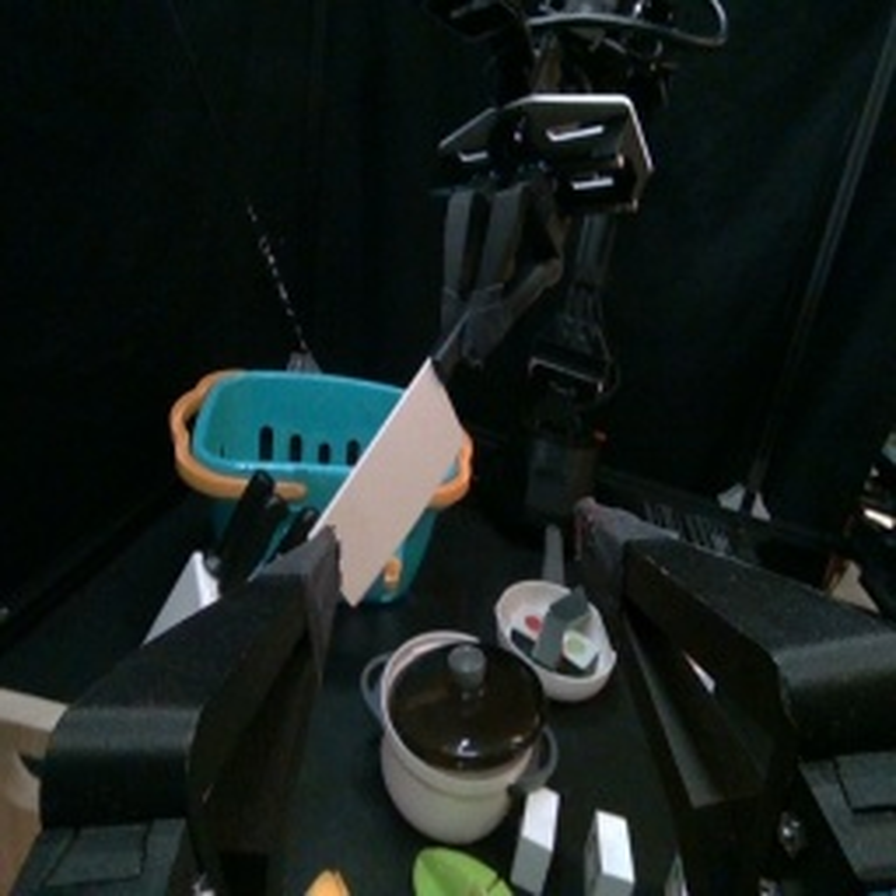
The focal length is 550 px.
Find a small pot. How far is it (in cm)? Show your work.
Pixel: (463, 733)
Edges: (381, 754), (544, 713)
Size in the image = sqrt((544 - 381)^2 + (754 - 713)^2) = 168 px
Real size: about 10.1 cm
Distance = focal length * real size / size in the image = 550 * 10.1 / 168 = 33.1 cm
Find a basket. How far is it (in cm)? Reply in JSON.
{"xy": [306, 432], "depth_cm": 52.9}
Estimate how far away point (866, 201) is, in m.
0.595
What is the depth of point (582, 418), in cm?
60.7
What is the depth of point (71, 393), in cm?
43.0
